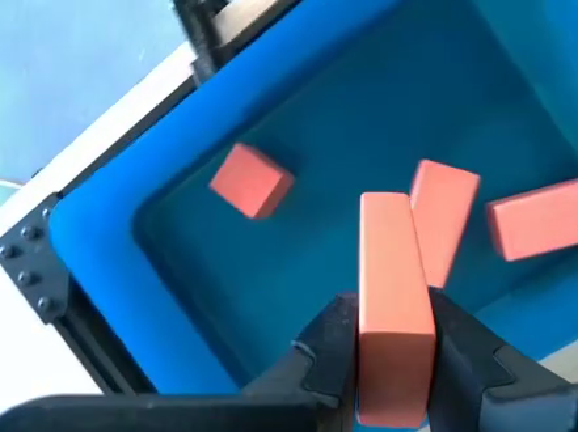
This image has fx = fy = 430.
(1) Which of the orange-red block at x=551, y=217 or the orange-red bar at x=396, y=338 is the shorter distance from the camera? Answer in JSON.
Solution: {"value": "orange-red bar"}
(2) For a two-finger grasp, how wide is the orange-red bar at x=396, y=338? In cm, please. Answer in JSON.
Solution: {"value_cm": 1.5}
